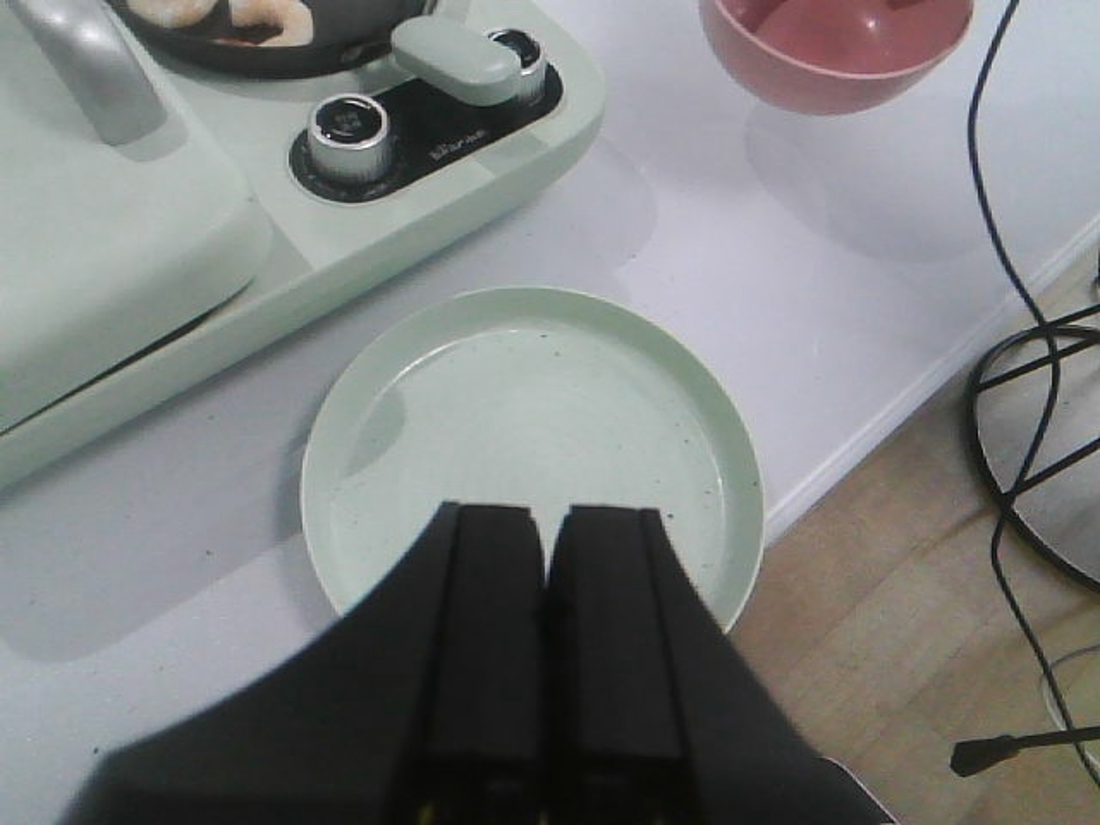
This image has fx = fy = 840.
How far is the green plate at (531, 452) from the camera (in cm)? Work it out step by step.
Physical size: about 18.5 cm
Edges: (306, 445), (756, 465)
Apparent size = sqrt((756 - 306)^2 + (465 - 445)^2) = 450 px
Distance = focal length * physical size / apparent size = 840 * 18.5 / 450 = 34.5 cm
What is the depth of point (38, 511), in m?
0.327
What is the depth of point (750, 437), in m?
0.358
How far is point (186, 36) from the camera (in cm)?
36.4
